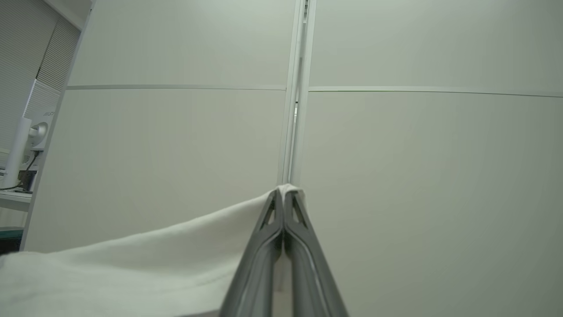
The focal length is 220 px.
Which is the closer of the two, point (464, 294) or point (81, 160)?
point (464, 294)

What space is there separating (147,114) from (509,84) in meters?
1.231

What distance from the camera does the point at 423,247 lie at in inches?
23.93

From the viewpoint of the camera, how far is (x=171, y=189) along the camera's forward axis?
0.752 m

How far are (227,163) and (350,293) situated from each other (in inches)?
21.82

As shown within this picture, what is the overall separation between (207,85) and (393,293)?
90.7cm

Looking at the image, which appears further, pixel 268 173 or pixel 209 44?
pixel 209 44

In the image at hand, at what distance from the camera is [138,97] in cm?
84.9

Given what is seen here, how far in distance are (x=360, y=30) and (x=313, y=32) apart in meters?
0.162

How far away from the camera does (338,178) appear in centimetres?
68.3

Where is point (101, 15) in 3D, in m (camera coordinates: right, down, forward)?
(-0.778, -0.687, 0.902)

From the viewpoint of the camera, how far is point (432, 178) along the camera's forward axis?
2.091 feet

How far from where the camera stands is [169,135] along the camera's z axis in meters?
0.797

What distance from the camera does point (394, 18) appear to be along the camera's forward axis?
72.5 centimetres

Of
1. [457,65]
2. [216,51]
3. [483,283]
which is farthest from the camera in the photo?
[216,51]

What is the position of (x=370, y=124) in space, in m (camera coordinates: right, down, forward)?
(0.287, -0.160, 0.700)

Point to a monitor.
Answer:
[30,136]

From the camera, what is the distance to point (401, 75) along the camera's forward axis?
694 millimetres
